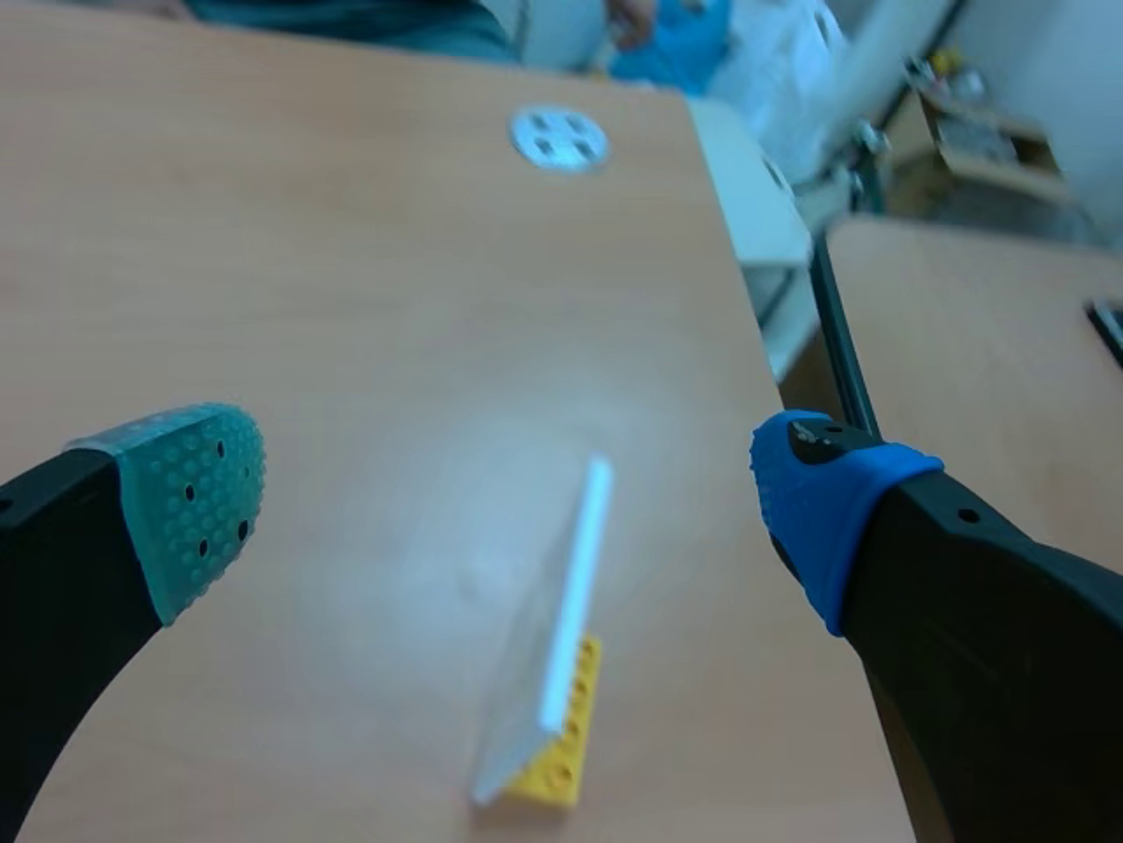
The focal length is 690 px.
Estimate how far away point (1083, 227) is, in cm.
165.4
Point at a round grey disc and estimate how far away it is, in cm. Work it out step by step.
Location: (555, 136)
Opposite edges: (512, 132), (608, 143)
Apparent size = √((608 − 512)² + (143 − 132)²) = 97 px
Actual size ≈ 7.4 cm
Distance = focal length × actual size / apparent size = 690 × 7.4 / 97 = 52.6 cm
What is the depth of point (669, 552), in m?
0.342
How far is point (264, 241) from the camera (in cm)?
40.8
